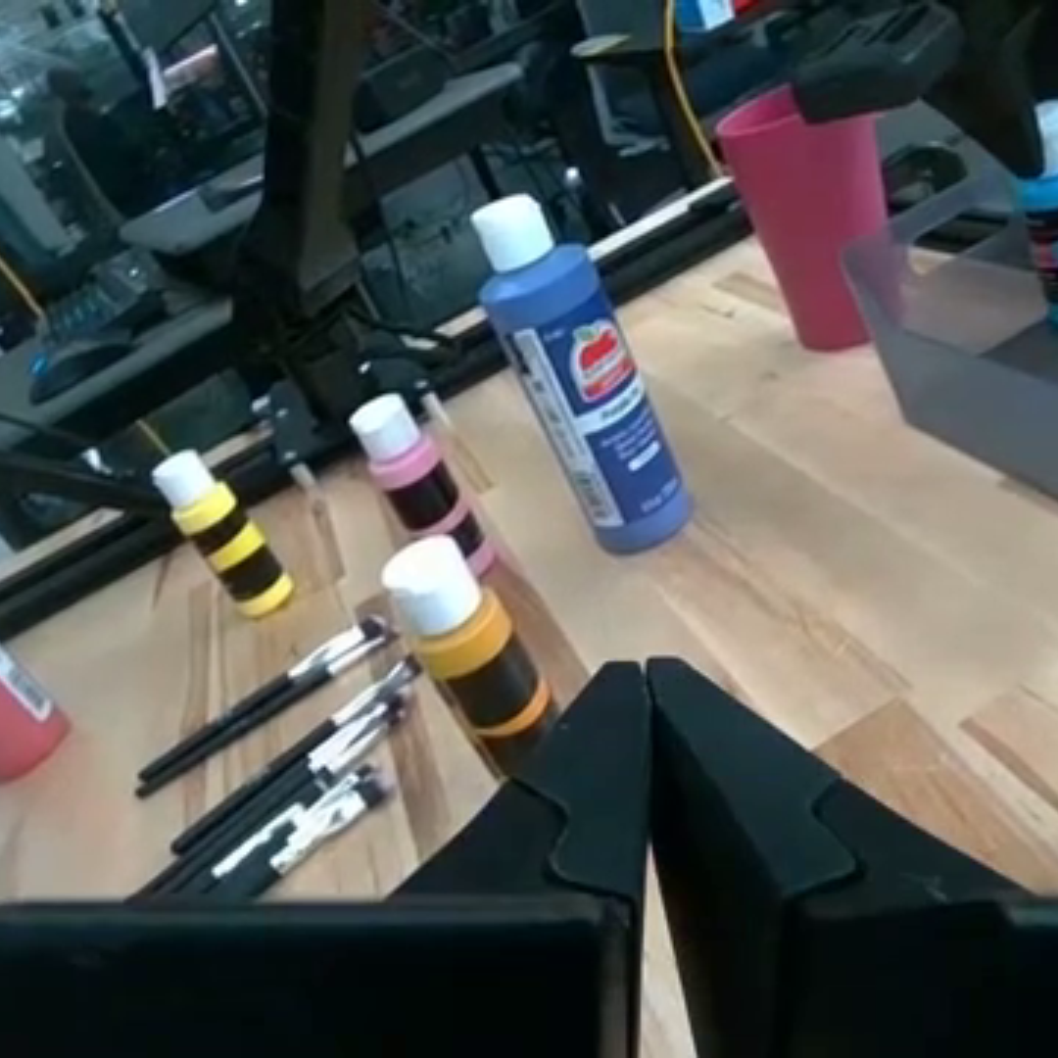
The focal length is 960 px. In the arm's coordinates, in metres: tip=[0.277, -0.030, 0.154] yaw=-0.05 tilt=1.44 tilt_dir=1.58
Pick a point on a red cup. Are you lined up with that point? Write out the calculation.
Red cup: at (803, 166)
Going straight down, the gripper lands: below the image
Gap right in the image ≈ 0.096 m
Gap up in the image ≈ 0.415 m
Image right, in the arm's axes = (cos(yaw), sin(yaw)) = (cos(-0.05), sin(-0.05)) = (0.999, -0.050)
Image up, in the arm's axes = (-sin(yaw), cos(yaw)) = (0.050, 0.999)
Move = gap right × image right + gap up × image up = 0.096 × (0.999, -0.050) + 0.415 × (0.050, 0.999) = (0.117, 0.410) m
New position = tip + move = (0.277, -0.030) + (0.117, 0.410) = (0.394, 0.380) m
Distance to move = √(0.117² + 0.410²) = 0.426 m
Lined up (within 0.02 m)? 0.426 ≥ 0.02, so no
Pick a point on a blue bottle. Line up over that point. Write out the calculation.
Blue bottle: at (542, 295)
Going straight down, the gripper lands: below the image
Gap right in the image ≈ -0.033 m
Gap up in the image ≈ 0.296 m
Image right, in the arm's axes = (cos(yaw), sin(yaw)) = (cos(-0.05), sin(-0.05)) = (0.999, -0.050)
Image up, in the arm's axes = (-sin(yaw), cos(yaw)) = (0.050, 0.999)
Move = gap right × image right + gap up × image up = -0.033 × (0.999, -0.050) + 0.296 × (0.050, 0.999) = (-0.018, 0.297) m
New position = tip + move = (0.277, -0.030) + (-0.018, 0.297) = (0.259, 0.267) m
Distance to move = √((-0.018)² + 0.297²) = 0.298 m
Lined up to begin with (within 0.02 m)? 0.298 ≥ 0.02, so no
